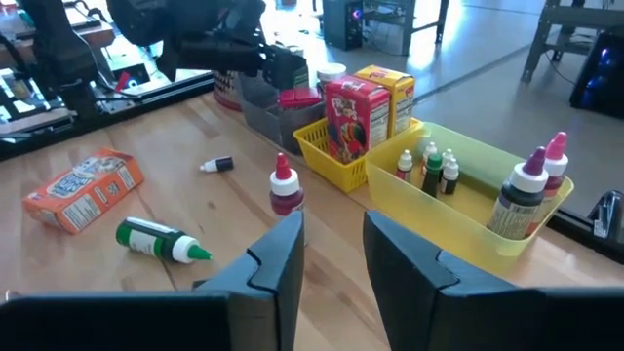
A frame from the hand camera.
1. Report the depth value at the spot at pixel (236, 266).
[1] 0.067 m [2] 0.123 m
[1] 0.067 m
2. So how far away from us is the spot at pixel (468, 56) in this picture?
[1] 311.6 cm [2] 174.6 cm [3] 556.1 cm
[1] 311.6 cm
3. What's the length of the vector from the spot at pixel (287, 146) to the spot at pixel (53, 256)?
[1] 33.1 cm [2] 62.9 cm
[1] 33.1 cm
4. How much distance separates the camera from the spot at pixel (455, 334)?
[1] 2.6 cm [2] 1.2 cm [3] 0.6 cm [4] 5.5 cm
[4] 5.5 cm
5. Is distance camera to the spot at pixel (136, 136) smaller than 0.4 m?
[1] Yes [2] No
[2] No
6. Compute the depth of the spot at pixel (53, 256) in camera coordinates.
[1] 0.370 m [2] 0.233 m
[1] 0.370 m
